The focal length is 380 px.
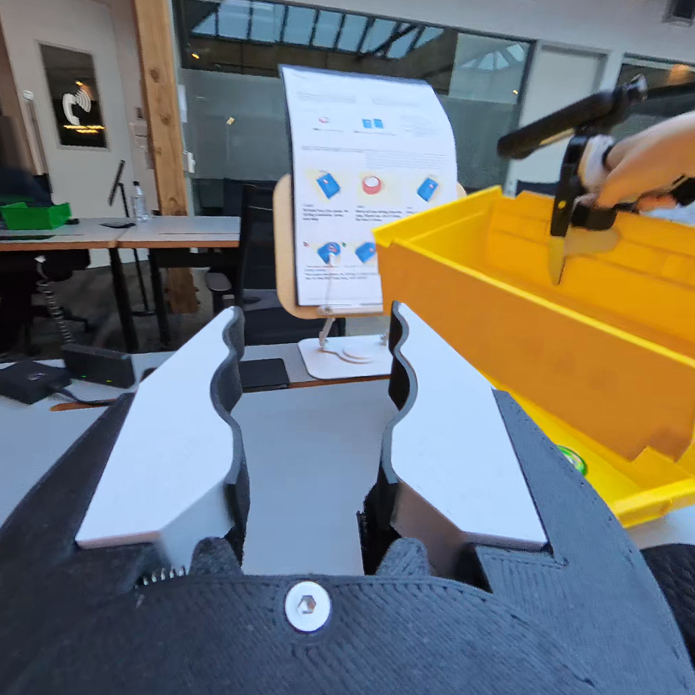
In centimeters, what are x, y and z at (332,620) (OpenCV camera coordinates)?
(-0.2, 3.5, 5.0)

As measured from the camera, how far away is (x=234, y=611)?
4.9 cm

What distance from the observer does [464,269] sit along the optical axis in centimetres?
32.6

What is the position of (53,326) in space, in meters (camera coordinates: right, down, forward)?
(-2.051, -0.148, 2.486)

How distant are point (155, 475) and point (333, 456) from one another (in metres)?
0.456

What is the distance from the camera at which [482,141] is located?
4.540 metres

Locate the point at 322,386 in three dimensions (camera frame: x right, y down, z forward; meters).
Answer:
(-0.047, 0.068, 0.667)

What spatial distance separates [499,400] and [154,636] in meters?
0.079

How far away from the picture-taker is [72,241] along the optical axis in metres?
1.488

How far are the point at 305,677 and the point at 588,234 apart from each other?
479 mm

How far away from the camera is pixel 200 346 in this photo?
106 millimetres

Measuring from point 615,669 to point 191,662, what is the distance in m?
0.052

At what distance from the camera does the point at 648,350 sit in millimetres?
243

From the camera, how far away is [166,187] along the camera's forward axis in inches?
96.99

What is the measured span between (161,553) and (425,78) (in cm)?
497.7

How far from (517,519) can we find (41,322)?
3.301m

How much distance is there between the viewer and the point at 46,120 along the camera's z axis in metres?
3.229

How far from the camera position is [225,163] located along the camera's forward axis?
373.4cm
